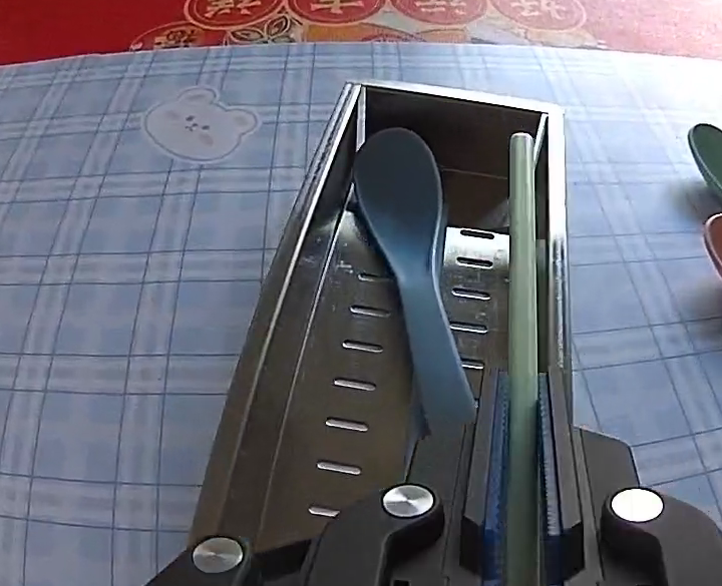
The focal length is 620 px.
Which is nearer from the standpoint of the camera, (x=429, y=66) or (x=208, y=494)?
(x=208, y=494)

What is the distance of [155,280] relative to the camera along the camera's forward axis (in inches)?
9.69

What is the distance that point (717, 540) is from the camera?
6.7 centimetres

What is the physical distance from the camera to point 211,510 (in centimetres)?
15.0

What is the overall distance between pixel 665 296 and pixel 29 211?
29.6cm

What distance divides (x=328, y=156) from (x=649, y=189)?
16.1 cm

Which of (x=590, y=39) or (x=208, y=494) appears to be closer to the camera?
(x=208, y=494)

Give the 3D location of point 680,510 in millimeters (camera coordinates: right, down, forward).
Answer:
(42, 32, 74)

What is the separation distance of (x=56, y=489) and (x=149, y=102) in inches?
8.35

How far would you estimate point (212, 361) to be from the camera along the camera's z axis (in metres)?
0.224

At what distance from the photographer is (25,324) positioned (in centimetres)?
23.2

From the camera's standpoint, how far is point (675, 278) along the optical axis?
243 mm

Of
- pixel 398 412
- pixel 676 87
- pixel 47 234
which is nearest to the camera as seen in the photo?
pixel 398 412

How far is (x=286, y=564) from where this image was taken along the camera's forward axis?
3.21 inches

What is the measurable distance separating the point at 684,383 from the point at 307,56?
10.67 inches

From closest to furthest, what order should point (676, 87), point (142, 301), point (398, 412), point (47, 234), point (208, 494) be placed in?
point (208, 494), point (398, 412), point (142, 301), point (47, 234), point (676, 87)

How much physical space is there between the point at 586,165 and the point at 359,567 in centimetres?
26.2

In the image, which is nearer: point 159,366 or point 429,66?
point 159,366

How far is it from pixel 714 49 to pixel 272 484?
0.411 meters

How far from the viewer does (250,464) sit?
0.576 feet

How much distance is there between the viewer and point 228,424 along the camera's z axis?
166 millimetres

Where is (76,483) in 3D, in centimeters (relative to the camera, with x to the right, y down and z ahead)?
(-10.2, 6.7, 19.4)

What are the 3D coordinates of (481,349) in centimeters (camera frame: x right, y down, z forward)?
(4.4, 2.1, 22.5)
